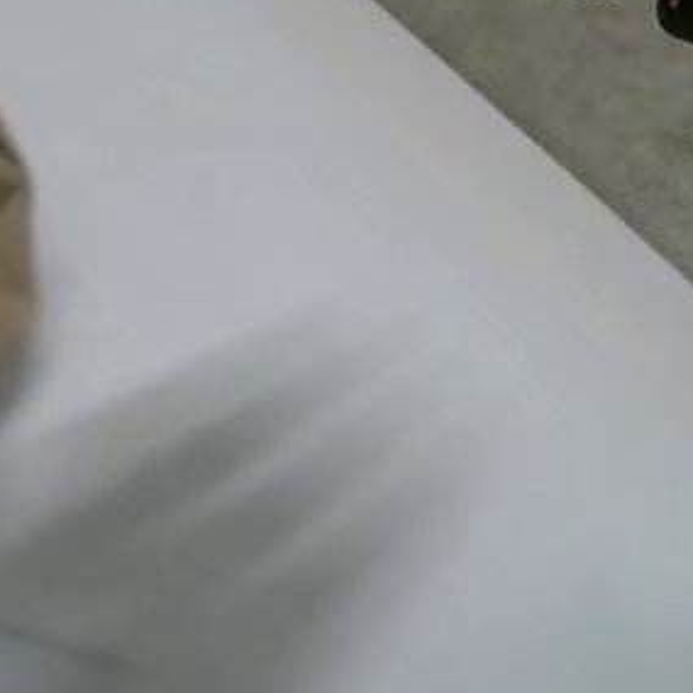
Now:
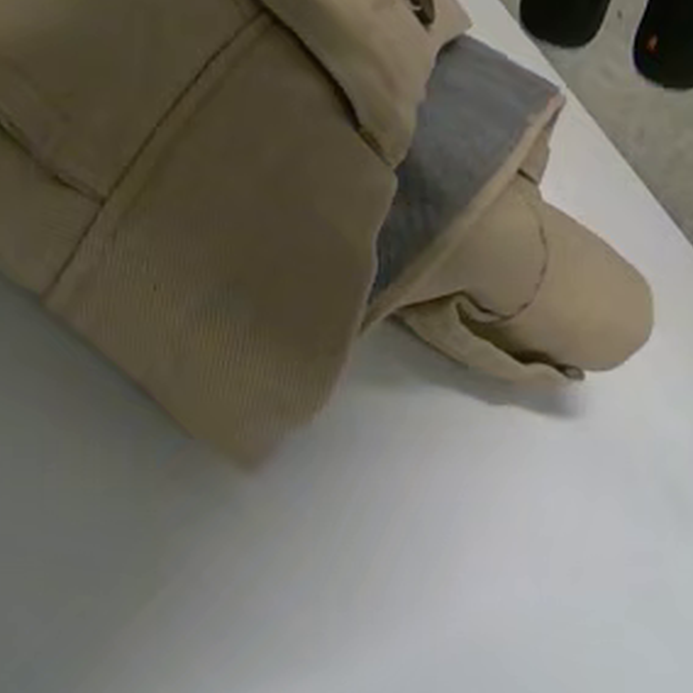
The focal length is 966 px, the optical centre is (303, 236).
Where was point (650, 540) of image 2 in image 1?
[293, 202]
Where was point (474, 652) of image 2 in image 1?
[171, 262]
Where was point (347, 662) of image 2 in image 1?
[103, 273]
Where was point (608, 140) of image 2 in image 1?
out of view
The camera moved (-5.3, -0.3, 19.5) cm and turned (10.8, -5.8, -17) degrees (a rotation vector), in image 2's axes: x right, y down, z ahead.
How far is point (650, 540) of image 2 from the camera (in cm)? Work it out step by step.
Match in image 1: (293, 202)
Lens distortion: small
With the camera's turn undone = (293, 202) rotated by (-10.8, 5.8, 17) degrees = (374, 396)
Parallax in x = 374 − 650 = -276 px
Pixels from centre = 374 − 303 = 71 px
Depth = (focal length × move right − pixels from centre × move ahead) / parallax = (966 × (-5.3) − 71 × 19.5) / (-276) = (-5119.8 − 1384.5) / (-276) = -6504.3 / (-276) = 23.6 cm
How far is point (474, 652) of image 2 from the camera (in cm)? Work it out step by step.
Match in image 1: (171, 262)
Lens distortion: small
With the camera's turn undone = (171, 262) rotated by (-10.8, 5.8, 17) degrees = (238, 418)
Parallax in x = 238 − 474 = -236 px
Pixels from centre = 238 − 303 = -65 px
Depth = (focal length × move right − pixels from centre × move ahead) / parallax = (966 × (-5.3) − (-65) × 19.5) / (-236) = (-5119.8 − (-1267.5)) / (-236) = -3852.3 / (-236) = 16.3 cm
